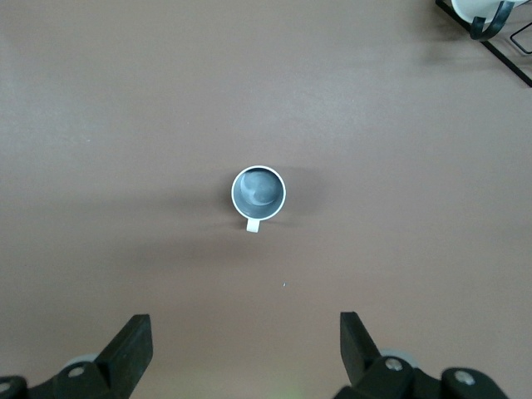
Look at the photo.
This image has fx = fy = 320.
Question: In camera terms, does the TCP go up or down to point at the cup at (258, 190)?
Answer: up

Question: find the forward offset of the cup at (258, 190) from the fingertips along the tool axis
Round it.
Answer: 42 cm

